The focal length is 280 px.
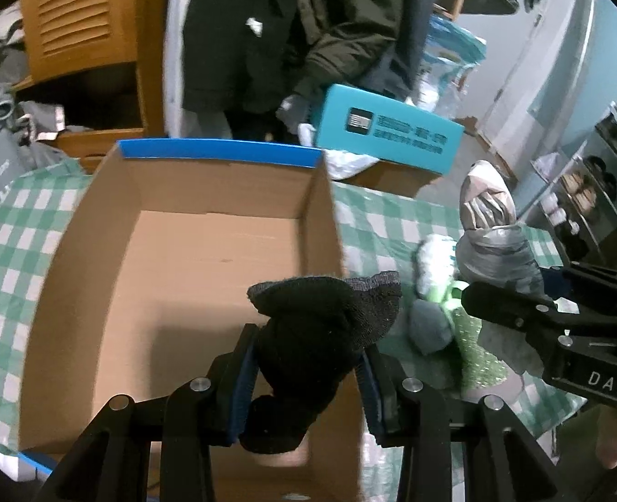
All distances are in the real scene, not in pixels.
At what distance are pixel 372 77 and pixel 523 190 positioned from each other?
1.162m

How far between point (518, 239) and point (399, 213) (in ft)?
0.975

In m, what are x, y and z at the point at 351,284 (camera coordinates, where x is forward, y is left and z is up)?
(0.108, -0.017, -0.013)

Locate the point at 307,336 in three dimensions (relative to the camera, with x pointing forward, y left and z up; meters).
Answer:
(0.095, 0.000, -0.030)

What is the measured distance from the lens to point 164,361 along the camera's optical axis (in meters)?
0.229

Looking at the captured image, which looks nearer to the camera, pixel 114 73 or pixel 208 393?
pixel 208 393

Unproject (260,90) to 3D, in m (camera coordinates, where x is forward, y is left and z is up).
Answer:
(0.503, 0.096, 0.330)

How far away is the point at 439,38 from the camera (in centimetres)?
44.2

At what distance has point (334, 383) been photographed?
95 mm

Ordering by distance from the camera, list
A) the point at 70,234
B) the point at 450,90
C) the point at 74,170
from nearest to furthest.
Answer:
the point at 70,234, the point at 74,170, the point at 450,90

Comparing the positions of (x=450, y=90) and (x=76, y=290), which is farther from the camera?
(x=450, y=90)

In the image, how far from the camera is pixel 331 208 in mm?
228

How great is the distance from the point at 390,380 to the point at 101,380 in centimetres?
27.1

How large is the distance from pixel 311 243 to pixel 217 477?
0.247 metres

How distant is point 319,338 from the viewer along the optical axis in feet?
0.310

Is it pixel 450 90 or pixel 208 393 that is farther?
pixel 450 90

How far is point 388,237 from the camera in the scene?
0.375 m

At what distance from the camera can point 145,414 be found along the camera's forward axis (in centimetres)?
6.4

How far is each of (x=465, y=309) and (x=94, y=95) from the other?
1096 mm

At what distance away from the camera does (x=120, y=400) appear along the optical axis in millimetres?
62

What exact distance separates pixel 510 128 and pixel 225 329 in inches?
78.65

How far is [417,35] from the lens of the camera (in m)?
0.397

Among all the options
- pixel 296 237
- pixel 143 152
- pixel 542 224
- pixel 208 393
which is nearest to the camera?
pixel 208 393
